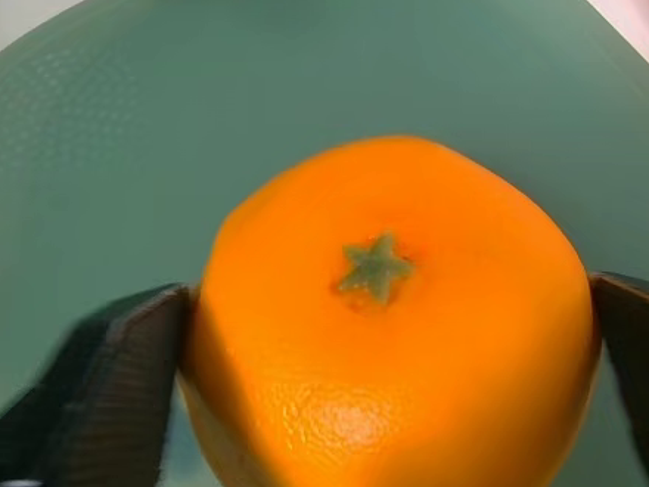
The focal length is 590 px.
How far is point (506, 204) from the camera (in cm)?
9.2
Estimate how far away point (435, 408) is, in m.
0.074
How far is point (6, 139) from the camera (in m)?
0.171
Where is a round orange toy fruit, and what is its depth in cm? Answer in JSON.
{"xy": [393, 356], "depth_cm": 7.6}
